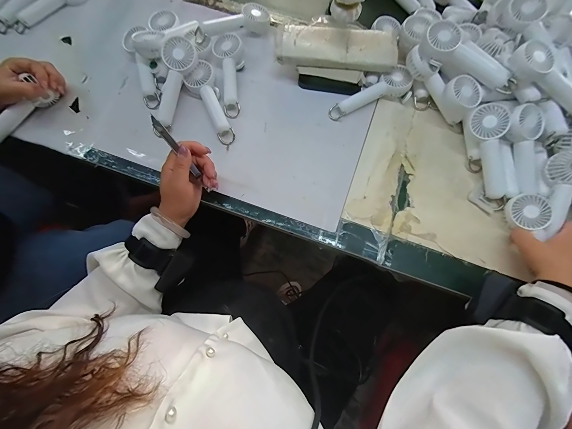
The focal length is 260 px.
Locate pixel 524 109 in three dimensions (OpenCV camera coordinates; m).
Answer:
(0.374, -0.165, 0.413)

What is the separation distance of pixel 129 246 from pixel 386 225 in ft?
1.296

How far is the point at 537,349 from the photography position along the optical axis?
281mm

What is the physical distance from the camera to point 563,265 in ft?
1.132

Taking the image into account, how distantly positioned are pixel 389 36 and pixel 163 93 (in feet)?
1.371

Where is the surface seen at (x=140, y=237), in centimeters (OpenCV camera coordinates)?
(-21.2, 3.4, 38.3)

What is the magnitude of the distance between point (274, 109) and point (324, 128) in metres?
0.101

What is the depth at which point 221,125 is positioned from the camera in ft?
1.494

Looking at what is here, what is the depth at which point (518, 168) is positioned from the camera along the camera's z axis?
0.438 metres

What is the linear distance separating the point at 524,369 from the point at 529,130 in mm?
355

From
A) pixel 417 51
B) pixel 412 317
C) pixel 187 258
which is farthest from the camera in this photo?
pixel 412 317

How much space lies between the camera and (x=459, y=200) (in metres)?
0.440

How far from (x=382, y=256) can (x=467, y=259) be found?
13.0cm

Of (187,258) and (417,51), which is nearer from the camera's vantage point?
(187,258)

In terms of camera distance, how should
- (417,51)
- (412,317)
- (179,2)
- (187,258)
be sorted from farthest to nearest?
1. (179,2)
2. (412,317)
3. (417,51)
4. (187,258)

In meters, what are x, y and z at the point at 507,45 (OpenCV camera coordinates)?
(0.371, -0.282, 0.441)

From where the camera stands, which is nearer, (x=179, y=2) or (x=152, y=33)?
(x=152, y=33)

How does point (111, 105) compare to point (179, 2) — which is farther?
point (179, 2)

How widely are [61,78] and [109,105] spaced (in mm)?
83

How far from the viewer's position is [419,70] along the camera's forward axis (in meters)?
0.454

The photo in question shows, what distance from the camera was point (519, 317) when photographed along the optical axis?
1.057ft

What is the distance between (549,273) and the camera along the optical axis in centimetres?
34.2

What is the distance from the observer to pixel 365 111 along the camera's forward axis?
0.496 metres
